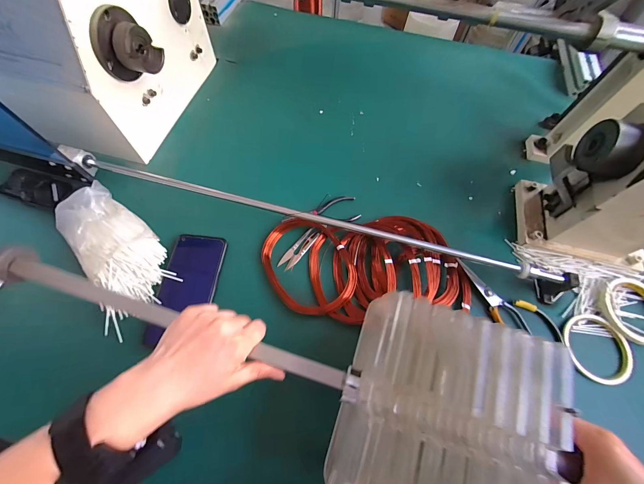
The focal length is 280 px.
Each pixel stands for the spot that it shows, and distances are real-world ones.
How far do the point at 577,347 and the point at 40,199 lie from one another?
888mm

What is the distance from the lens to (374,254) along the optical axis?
43.0 centimetres

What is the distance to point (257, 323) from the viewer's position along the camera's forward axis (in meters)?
0.292

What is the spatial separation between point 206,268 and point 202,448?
25.0 cm

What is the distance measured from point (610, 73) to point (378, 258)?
440 millimetres

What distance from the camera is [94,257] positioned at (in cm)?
38.8

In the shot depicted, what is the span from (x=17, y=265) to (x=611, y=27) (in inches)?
29.68

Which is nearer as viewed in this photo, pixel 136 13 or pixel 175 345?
pixel 175 345

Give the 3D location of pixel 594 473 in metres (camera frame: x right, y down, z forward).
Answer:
(0.231, 0.196, 0.238)

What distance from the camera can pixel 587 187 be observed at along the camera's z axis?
1.262ft

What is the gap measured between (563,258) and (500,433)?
1.092 ft

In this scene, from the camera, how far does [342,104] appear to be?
0.586 meters

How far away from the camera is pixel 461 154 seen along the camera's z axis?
0.549m

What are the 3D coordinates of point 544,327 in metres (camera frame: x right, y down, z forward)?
(0.323, 0.123, 0.408)

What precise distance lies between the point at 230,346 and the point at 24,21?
1.529ft

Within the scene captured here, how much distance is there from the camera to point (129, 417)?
0.220 meters

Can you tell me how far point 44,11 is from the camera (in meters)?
0.325

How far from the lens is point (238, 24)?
701mm

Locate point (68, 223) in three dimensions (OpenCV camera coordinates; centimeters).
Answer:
(-36.9, -2.7, 40.8)

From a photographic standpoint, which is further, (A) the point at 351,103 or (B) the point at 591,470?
(A) the point at 351,103

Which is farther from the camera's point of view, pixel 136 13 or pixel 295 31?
pixel 295 31

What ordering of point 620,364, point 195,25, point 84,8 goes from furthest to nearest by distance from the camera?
1. point 195,25
2. point 620,364
3. point 84,8

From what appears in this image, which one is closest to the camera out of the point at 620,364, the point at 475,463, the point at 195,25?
the point at 475,463
